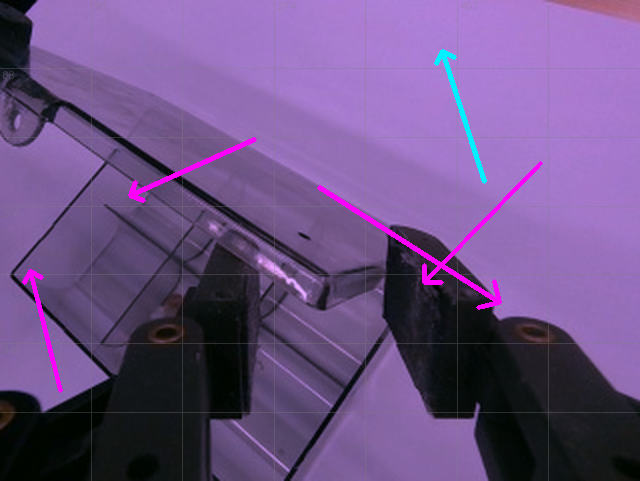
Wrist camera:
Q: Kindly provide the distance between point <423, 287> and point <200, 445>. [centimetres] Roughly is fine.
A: About 5 centimetres.
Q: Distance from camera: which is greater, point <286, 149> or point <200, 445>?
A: Point <286, 149> is further.
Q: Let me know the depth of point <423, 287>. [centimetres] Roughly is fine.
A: Looks like 9 centimetres.
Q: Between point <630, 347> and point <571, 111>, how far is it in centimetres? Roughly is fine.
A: Straight line: 13 centimetres.
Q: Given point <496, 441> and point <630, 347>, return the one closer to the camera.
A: Going with point <496, 441>.
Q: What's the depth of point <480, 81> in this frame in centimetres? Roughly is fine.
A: Roughly 27 centimetres from the viewpoint.
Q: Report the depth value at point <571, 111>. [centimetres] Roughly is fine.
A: About 25 centimetres from the camera.
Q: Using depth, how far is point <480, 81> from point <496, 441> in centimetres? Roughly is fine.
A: Best guess: 25 centimetres.
